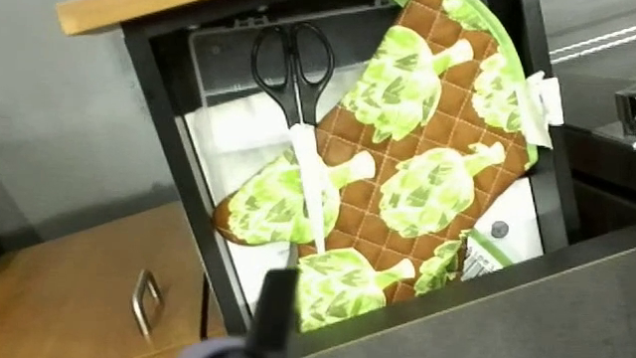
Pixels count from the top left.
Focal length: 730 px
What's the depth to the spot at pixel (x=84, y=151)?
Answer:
132.3 centimeters
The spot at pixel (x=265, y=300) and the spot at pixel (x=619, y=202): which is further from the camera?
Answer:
the spot at pixel (x=619, y=202)
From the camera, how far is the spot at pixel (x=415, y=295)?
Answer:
52.9 centimeters
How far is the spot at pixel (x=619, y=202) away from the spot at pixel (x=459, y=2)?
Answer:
20.3 centimeters
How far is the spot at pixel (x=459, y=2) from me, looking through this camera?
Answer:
49.1 centimeters
